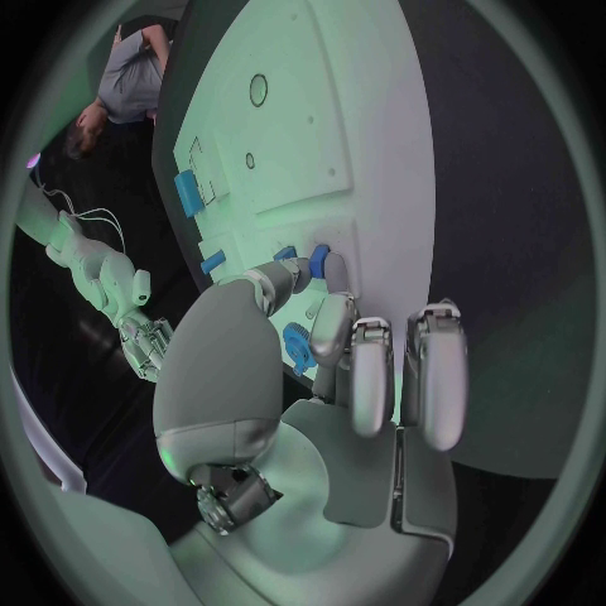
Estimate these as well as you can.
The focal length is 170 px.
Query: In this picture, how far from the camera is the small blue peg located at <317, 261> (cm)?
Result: ~12.3 cm.
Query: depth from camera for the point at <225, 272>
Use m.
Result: ~0.274 m.
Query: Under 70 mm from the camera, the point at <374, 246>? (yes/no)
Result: No.
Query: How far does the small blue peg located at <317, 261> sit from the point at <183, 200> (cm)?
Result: ~24.7 cm.
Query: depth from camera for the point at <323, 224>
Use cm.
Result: ~12.1 cm.
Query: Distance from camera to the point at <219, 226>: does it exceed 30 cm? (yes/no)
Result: No.
